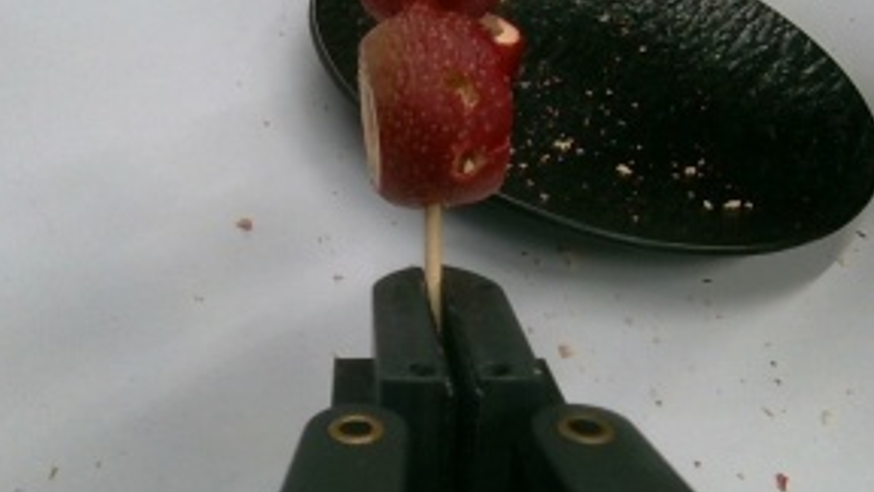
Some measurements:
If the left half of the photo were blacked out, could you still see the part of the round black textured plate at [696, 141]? yes
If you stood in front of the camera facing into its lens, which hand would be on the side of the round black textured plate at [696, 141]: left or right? left
